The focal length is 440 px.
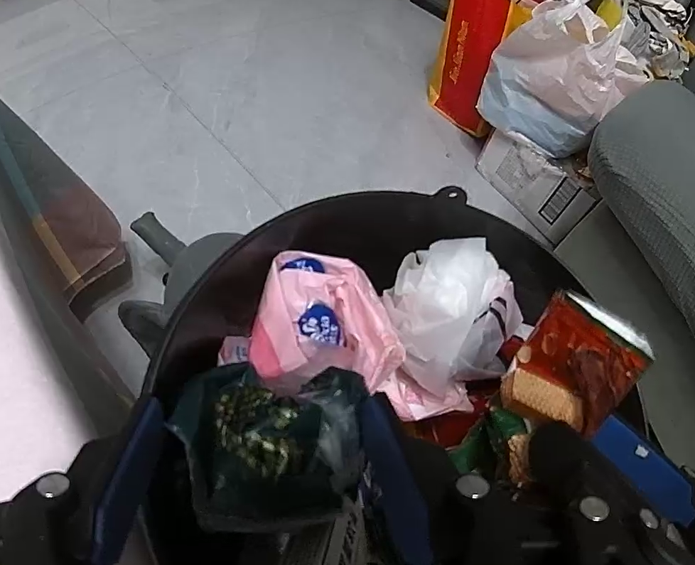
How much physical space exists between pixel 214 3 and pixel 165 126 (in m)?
0.630

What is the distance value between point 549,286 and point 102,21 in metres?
1.293

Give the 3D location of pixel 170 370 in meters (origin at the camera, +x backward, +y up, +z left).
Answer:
(-0.133, -0.029, 0.057)

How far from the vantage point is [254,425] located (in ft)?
0.395

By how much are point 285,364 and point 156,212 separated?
1.926 ft

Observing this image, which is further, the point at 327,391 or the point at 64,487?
the point at 327,391

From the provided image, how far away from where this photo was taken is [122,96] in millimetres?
783

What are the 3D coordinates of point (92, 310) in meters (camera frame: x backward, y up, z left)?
(-0.527, -0.039, 0.348)

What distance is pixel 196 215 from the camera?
674 mm

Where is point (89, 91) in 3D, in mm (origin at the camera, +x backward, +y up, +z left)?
(-771, 433, 546)

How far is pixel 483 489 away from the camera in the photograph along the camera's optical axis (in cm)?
7.7

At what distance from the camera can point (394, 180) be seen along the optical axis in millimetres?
837

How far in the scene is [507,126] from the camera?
31.05 inches

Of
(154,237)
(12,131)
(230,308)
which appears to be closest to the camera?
(230,308)

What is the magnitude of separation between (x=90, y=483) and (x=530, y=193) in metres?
0.910

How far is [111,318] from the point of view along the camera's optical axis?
1.745 ft

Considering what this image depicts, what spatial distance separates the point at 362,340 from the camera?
0.184 meters

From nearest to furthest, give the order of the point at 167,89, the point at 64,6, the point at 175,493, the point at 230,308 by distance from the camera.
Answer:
1. the point at 175,493
2. the point at 230,308
3. the point at 167,89
4. the point at 64,6

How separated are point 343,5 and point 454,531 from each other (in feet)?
5.008

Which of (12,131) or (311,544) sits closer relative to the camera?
(311,544)

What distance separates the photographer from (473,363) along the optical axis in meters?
0.195

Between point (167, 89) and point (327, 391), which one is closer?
point (327, 391)
